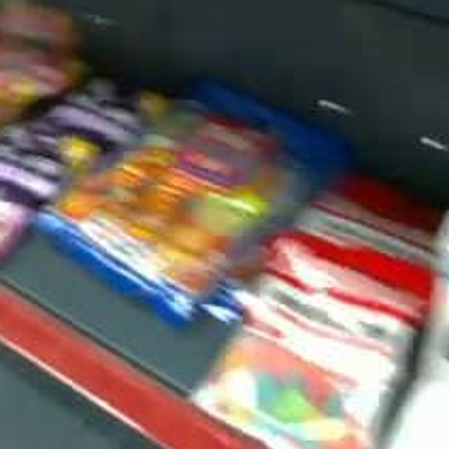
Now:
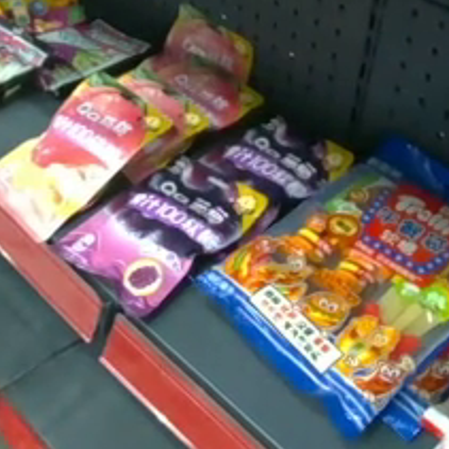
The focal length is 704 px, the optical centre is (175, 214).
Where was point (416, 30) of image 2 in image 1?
out of view
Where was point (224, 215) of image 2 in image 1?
[55, 166]
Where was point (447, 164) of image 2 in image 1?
[249, 96]
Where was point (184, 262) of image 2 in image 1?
[25, 211]
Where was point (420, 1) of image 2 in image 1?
out of view
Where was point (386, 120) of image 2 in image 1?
[191, 65]
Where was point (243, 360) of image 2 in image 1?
[82, 284]
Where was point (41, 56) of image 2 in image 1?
out of view
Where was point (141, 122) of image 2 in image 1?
out of view
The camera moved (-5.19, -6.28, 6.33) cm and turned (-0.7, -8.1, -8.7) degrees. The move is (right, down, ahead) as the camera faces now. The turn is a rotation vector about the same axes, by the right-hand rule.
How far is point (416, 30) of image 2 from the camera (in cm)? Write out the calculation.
Same point in image 1: out of view, so can't triangulate
Estimated depth ≈ 56.9 cm
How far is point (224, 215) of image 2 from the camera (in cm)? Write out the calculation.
Same point in image 1: (55, 166)
Lens distortion: small
Corrected for the turn = (55, 166) rotated by (0.7, 8.1, 8.7) degrees = (164, 148)
Parallax in y = 148 − 215 = -67 px
Pixels from centre = 148 − 214 = -66 px
Depth = (focal length × move down − pixels from centre × move ahead) / parallax = (704 × (-6.28) − (-66) × 6.33) / (-67) = (-4421.12 − (-417.78)) / (-67) = -4003.34 / (-67) = 59.8 cm
